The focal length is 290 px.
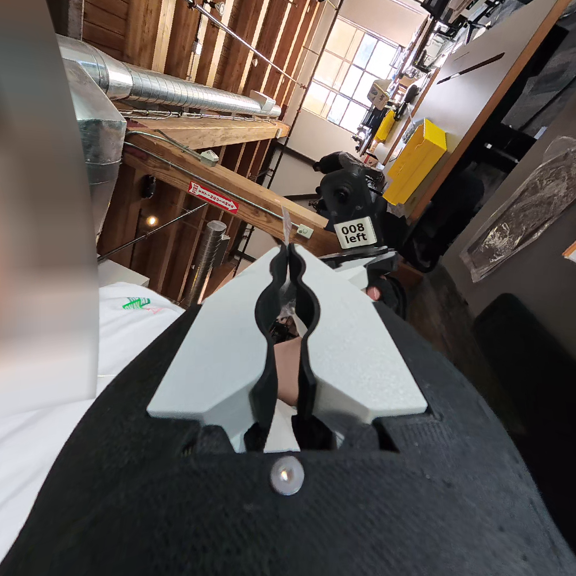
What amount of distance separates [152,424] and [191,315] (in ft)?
0.114

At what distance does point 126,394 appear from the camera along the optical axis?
2.75 inches

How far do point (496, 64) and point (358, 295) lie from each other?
132.7 cm

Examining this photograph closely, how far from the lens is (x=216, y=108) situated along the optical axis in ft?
12.032

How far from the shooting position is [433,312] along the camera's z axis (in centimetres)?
209.5

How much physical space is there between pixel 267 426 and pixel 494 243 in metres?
0.640

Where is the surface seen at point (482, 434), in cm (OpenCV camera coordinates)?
(4.0, 2.9, 6.1)

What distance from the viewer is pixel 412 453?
0.192ft

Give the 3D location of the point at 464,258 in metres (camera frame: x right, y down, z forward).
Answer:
(0.440, -0.079, 0.723)

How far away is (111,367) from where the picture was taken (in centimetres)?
31.2

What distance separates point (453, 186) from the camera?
1479mm

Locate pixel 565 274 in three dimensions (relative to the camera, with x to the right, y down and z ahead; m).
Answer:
(0.433, -0.025, 0.452)

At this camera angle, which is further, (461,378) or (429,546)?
(461,378)

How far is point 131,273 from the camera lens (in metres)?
3.317

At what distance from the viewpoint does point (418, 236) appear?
4.808 ft

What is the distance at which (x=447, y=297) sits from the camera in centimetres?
201.0

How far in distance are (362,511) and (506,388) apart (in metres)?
0.523

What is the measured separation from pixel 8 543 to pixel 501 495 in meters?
0.295

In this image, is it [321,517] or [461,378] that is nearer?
[321,517]

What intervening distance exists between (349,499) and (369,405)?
2.1cm
